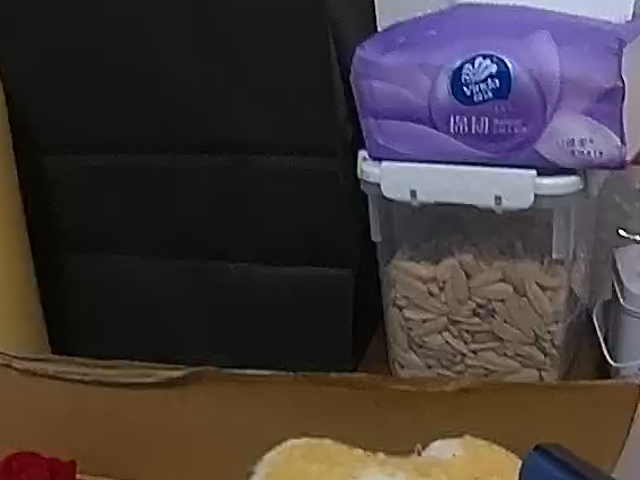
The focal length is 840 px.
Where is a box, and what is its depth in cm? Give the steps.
Pixel: (481, 248)
Endpoints: (380, 263), (586, 284)
Size in pixels = sqrt((586 - 380)^2 + (284 - 263)^2) = 207 px
True size: about 10.7 cm
Depth = focal length * true size / size in pixels = 840 * 10.7 / 207 = 43.4 cm
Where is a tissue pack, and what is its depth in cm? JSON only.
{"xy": [469, 81], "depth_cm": 36.7}
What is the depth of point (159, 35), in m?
0.448
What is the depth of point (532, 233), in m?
0.382
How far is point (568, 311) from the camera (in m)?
0.397
